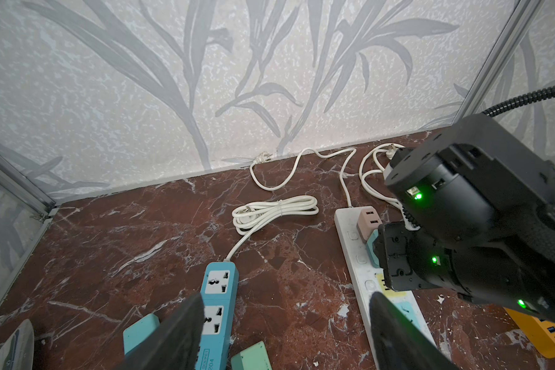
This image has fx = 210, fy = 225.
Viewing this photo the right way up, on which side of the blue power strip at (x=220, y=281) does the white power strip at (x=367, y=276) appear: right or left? right
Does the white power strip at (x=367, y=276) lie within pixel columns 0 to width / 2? no
